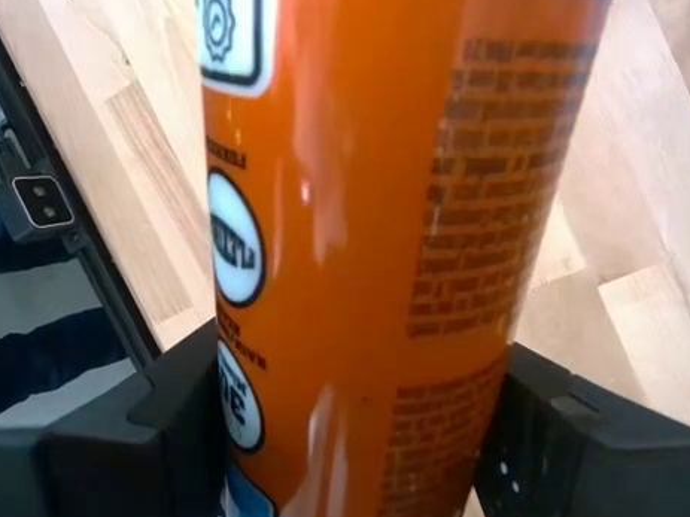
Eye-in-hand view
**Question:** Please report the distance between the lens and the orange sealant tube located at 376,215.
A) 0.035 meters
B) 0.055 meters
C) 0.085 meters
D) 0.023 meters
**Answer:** B

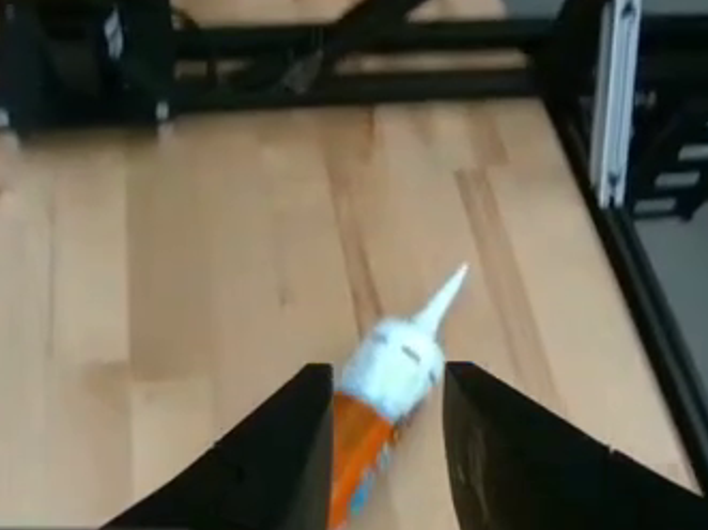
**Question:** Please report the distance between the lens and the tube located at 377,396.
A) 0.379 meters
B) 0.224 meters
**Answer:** A

